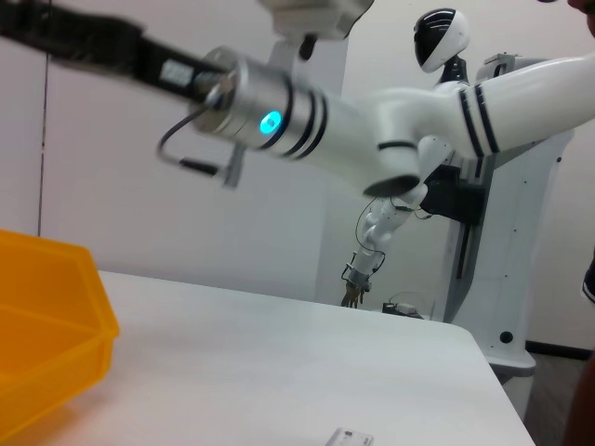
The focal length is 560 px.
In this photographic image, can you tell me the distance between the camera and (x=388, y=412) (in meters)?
0.49

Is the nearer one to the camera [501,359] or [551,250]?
[501,359]

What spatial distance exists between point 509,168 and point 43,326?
5.646 feet

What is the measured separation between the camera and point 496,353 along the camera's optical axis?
1.97 meters

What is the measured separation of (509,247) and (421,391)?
4.978 ft

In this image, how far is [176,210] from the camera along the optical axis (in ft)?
2.62

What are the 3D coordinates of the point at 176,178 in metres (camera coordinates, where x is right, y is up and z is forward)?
(-0.160, 0.065, 0.790)

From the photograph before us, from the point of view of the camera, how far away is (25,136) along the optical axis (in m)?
0.76

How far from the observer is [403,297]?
8.929ft

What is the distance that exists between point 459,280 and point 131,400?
1.70 meters

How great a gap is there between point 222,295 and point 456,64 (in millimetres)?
1495

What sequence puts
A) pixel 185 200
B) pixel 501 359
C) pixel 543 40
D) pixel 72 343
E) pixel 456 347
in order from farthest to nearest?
pixel 543 40
pixel 501 359
pixel 185 200
pixel 456 347
pixel 72 343

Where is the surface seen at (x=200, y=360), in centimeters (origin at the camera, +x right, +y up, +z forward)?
(-8.8, -13.0, 54.9)

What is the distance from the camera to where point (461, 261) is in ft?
6.52

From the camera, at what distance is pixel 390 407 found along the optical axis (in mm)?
501

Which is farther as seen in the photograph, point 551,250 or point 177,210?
point 551,250

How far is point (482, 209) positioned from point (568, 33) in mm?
1054

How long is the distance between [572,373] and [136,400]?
2.67 meters

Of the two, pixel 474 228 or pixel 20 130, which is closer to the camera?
pixel 20 130

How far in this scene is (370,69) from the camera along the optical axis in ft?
8.24

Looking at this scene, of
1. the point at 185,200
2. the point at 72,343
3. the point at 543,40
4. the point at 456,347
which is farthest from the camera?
the point at 543,40

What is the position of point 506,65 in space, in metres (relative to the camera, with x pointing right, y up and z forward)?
(0.718, 0.536, 1.912)

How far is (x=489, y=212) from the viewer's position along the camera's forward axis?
75.35 inches
